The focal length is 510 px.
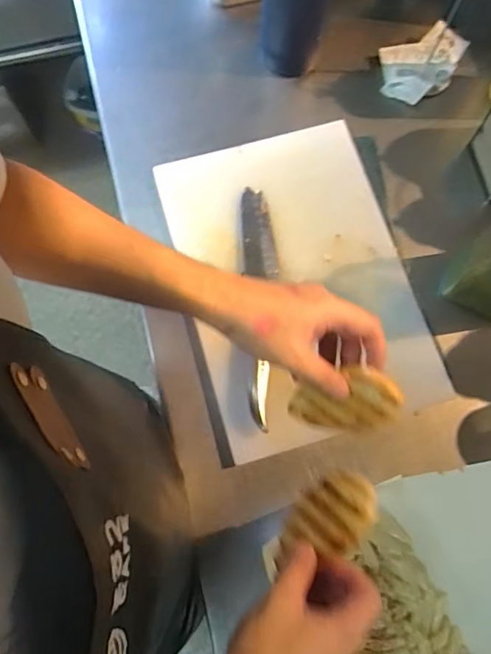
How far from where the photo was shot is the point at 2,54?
3.782 feet

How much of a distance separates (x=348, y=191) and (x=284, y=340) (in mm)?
341

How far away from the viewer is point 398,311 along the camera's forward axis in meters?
0.607

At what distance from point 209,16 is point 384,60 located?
260 mm

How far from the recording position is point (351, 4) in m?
0.769

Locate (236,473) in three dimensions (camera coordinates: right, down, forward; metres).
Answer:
(-0.010, 0.163, 0.569)

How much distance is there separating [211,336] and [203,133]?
0.933 feet

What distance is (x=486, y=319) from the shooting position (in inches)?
24.11

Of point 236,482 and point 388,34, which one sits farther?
point 388,34

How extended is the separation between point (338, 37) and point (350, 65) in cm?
4.4

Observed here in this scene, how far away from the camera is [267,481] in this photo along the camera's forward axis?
0.564 meters

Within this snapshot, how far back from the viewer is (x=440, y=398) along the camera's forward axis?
1.946 ft

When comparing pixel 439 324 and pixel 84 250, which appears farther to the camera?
pixel 439 324

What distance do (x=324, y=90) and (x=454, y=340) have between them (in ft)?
1.266

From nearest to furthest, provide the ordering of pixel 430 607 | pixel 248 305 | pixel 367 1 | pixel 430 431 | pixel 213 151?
1. pixel 248 305
2. pixel 430 607
3. pixel 430 431
4. pixel 213 151
5. pixel 367 1

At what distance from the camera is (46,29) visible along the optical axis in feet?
3.531

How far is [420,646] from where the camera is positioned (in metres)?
0.505

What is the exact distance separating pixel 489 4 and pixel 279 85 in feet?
1.026

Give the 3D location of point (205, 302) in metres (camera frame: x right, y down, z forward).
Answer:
(-0.031, -0.019, 0.392)

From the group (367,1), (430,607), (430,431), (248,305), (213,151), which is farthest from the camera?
(367,1)

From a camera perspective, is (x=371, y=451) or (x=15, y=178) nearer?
(x=15, y=178)

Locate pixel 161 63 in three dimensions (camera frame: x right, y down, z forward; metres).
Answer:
(-0.119, -0.372, 0.721)

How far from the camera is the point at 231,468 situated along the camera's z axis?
57.0 centimetres
